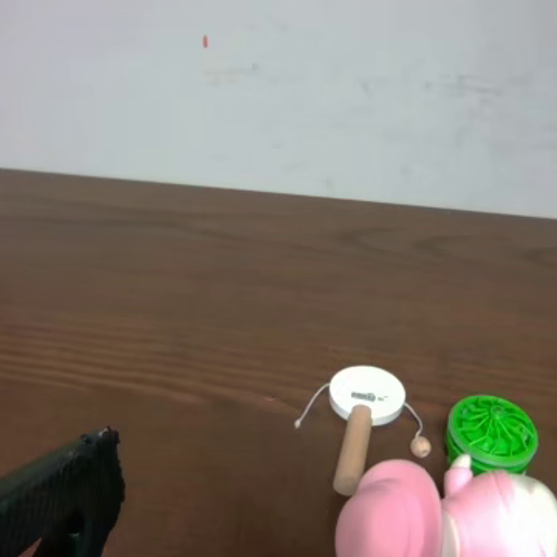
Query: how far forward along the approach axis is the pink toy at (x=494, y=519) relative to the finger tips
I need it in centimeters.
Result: Around 8.3 cm to go.
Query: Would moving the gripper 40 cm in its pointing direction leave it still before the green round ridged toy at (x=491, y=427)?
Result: No.
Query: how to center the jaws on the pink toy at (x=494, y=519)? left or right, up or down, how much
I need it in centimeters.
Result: Move 6.3 cm right and 12.2 cm down to align with the pink toy at (x=494, y=519).
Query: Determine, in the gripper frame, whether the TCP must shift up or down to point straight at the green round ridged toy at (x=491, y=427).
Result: For pointing at the green round ridged toy at (x=491, y=427), the required vertical shift in the tool frame is down.
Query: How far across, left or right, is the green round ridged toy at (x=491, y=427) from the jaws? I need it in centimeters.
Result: Roughly 7.9 cm right for the green round ridged toy at (x=491, y=427).
